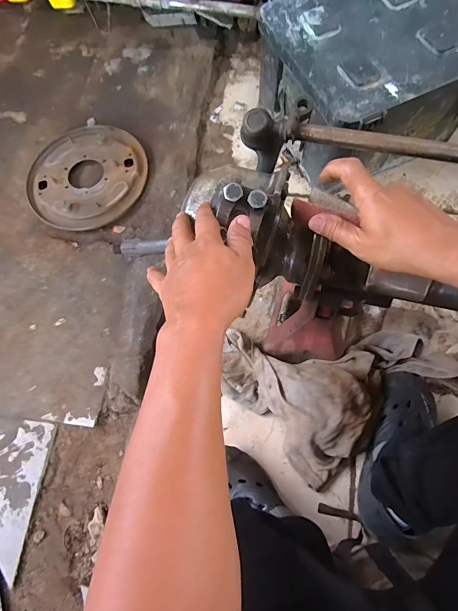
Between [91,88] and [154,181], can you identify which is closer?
[154,181]

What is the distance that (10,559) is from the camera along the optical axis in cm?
57.4

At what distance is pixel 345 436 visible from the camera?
1.858 ft

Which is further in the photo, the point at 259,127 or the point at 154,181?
the point at 154,181

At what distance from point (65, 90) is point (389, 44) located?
0.796m

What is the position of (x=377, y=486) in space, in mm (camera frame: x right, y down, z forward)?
(223, 272, 505)

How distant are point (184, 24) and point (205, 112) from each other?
0.291 metres

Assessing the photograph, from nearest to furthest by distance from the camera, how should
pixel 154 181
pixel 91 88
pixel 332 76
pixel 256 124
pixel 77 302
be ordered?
pixel 256 124 → pixel 332 76 → pixel 77 302 → pixel 154 181 → pixel 91 88

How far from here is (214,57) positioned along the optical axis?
0.919 m

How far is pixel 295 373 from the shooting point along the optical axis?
60.1 cm

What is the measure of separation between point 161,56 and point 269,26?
1.255 ft

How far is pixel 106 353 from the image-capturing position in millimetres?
695

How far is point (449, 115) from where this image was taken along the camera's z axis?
697 mm

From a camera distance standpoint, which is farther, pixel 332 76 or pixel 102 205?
pixel 102 205

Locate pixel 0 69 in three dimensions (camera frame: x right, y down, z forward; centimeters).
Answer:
(-62.9, -64.9, 92.6)

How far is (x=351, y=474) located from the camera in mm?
606

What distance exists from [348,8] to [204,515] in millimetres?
913

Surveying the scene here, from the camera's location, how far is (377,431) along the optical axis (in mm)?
586

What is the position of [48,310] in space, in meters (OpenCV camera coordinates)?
(-0.392, 0.011, 0.731)

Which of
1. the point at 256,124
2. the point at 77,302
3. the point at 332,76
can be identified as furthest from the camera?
the point at 77,302

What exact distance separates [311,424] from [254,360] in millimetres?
158

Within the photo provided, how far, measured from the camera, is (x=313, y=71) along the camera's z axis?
63.4 cm

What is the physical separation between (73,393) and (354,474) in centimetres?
55.4
